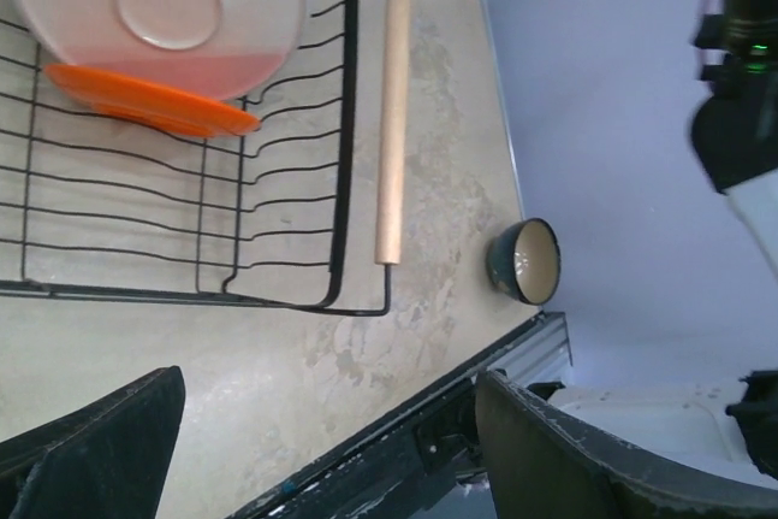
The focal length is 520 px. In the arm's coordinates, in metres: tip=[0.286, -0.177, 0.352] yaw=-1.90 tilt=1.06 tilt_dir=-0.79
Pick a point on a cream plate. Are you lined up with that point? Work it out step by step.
Cream plate: pixel (161, 29)
Spot straight below the gripper: (76, 340)
Offset right in the picture ≈ 0.031 m
Offset up in the picture ≈ 0.229 m
Picture right, in the arm's axes = (cos(yaw), sin(yaw)) = (cos(-1.90), sin(-1.90)) = (-0.323, -0.946)
Picture up, in the arm's axes = (-sin(yaw), cos(yaw)) = (0.946, -0.323)
Move = offset right × picture right + offset up × picture up = 0.031 × (-0.323, -0.946) + 0.229 × (0.946, -0.323) = (0.207, -0.103) m
New position = tip + move = (0.286, -0.177) + (0.207, -0.103) = (0.493, -0.280) m
Distance to move = √(0.207² + (-0.103)²) = 0.231 m
Lined up (within 0.02 m)? 0.231 ≥ 0.02, so no
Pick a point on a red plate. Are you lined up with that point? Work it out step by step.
Red plate: pixel (152, 102)
Spot straight below the gripper: (76, 340)
Offset right in the picture ≈ 0.016 m
Offset up in the picture ≈ 0.159 m
Picture right, in the arm's axes = (cos(yaw), sin(yaw)) = (cos(-1.90), sin(-1.90)) = (-0.323, -0.946)
Picture up, in the arm's axes = (-sin(yaw), cos(yaw)) = (0.946, -0.323)
Move = offset right × picture right + offset up × picture up = 0.016 × (-0.323, -0.946) + 0.159 × (0.946, -0.323) = (0.145, -0.066) m
New position = tip + move = (0.286, -0.177) + (0.145, -0.066) = (0.431, -0.243) m
Distance to move = √(0.145² + (-0.066)²) = 0.159 m
Lined up (within 0.02 m)? 0.159 ≥ 0.02, so no
